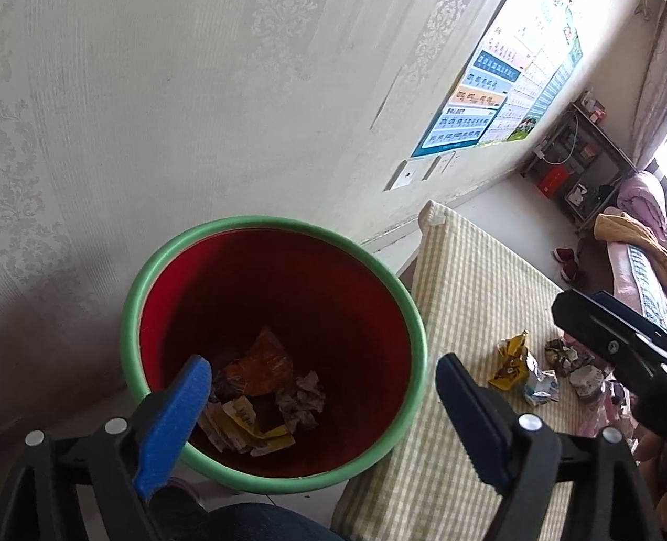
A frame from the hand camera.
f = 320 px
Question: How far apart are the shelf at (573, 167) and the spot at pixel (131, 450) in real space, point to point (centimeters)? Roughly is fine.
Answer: 277cm

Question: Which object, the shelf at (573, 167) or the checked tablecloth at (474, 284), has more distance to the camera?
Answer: the shelf

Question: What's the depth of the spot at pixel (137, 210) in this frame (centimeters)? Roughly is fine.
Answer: 29cm

